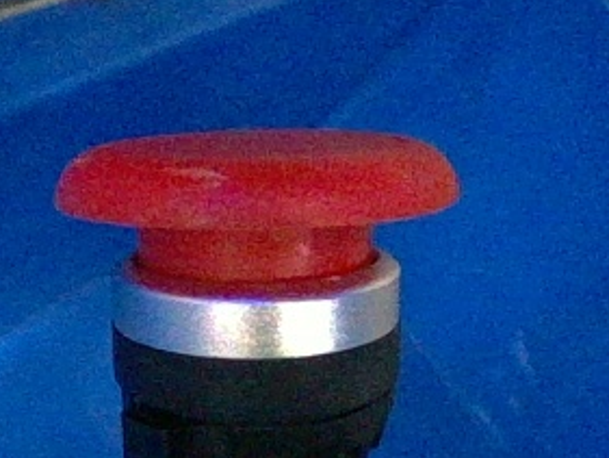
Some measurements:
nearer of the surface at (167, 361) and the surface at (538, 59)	the surface at (167, 361)
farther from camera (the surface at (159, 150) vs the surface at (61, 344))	the surface at (61, 344)
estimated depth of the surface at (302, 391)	7.8 centimeters
